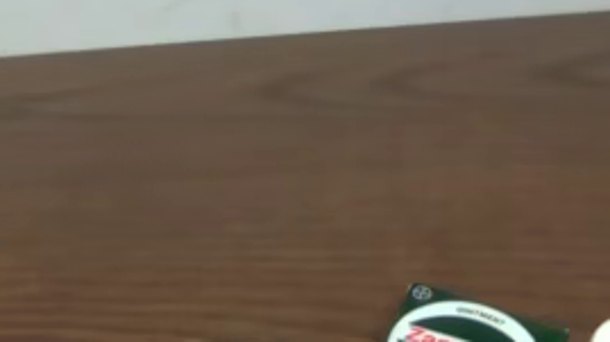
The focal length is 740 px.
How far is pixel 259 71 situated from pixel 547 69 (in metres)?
0.206

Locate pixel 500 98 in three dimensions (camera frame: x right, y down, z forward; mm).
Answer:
(128, -48, 505)

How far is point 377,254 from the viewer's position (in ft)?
1.230

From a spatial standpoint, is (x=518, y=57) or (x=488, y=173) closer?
(x=488, y=173)

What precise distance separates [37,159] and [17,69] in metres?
0.166

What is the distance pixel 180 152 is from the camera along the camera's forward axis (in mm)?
470

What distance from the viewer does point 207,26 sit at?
618mm

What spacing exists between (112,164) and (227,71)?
0.142m

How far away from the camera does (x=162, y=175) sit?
0.447 metres

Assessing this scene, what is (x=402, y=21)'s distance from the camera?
2.023ft

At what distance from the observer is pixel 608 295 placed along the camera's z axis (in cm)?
34.4

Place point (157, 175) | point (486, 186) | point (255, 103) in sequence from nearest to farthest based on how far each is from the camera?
point (486, 186) < point (157, 175) < point (255, 103)

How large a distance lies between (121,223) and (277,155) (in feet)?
0.354

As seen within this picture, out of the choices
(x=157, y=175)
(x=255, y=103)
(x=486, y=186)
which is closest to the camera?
(x=486, y=186)

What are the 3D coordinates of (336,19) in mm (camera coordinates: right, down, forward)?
(25, -126, 615)

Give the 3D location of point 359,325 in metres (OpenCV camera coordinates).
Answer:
(0.023, 0.069, 0.334)

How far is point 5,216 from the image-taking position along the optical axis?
0.421 meters

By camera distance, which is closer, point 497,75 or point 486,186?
point 486,186

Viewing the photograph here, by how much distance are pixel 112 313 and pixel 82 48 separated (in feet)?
1.130

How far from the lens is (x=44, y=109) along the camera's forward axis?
53.3 cm

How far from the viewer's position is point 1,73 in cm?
59.6

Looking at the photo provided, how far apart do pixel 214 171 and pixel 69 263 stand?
4.28 inches
